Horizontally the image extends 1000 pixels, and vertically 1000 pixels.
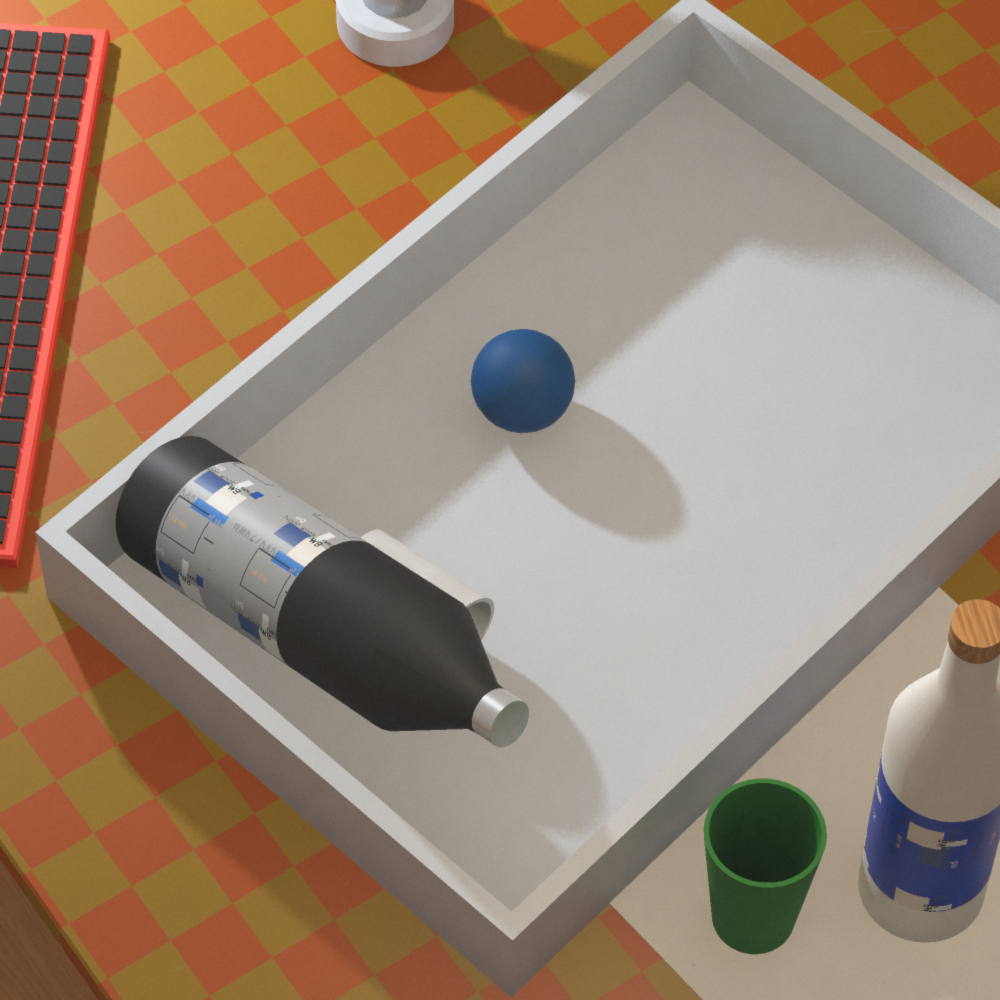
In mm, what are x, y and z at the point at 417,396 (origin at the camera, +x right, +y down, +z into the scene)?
(-53, -67, 2421)

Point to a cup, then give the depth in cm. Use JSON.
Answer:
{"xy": [762, 850], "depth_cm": 220.2}

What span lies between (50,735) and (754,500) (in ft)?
1.541

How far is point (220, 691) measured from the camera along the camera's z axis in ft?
7.275

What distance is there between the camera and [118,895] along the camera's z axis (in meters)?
2.225

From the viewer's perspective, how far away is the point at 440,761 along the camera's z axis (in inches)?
89.49

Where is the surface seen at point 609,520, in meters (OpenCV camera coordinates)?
(0.069, 0.013, 2.370)

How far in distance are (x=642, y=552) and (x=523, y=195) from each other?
0.276m

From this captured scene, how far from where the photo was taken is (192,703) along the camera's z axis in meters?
2.268

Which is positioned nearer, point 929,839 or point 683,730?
point 929,839

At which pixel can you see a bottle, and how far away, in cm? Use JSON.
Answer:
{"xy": [312, 593], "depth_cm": 218.5}

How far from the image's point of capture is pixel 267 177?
252.3 cm

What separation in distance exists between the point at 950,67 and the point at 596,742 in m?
0.594

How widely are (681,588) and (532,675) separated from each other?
0.113m

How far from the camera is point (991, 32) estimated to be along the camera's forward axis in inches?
102.26

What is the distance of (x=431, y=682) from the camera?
2.142m

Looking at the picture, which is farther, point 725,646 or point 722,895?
point 725,646

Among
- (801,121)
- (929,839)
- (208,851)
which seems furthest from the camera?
(801,121)

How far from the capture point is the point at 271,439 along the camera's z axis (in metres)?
2.402
